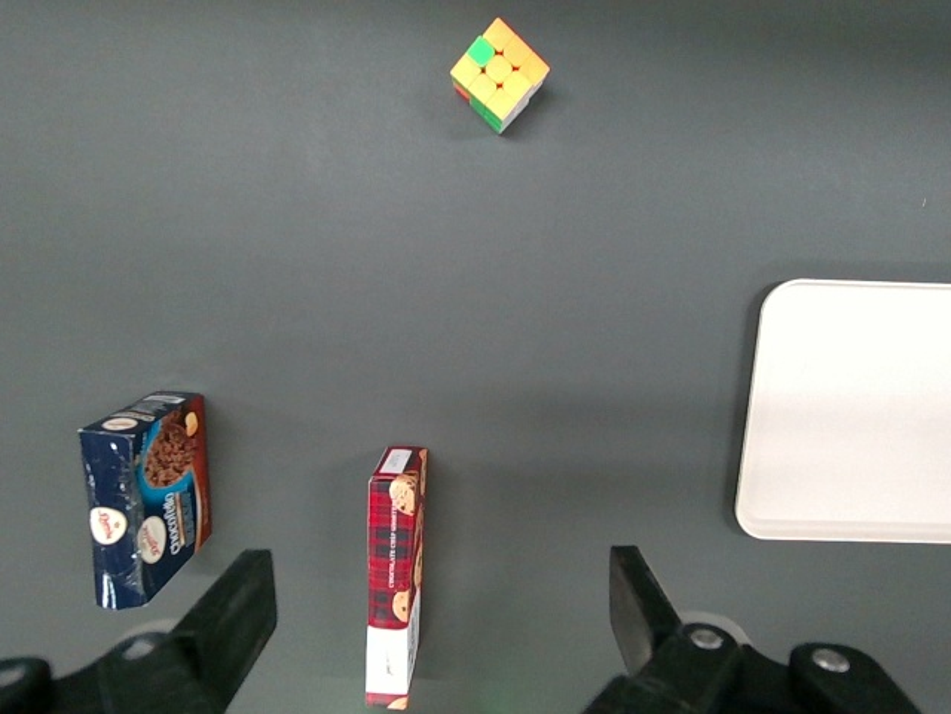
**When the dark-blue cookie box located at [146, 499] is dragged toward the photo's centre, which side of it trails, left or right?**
Left.

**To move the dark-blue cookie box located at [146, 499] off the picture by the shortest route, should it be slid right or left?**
Left.

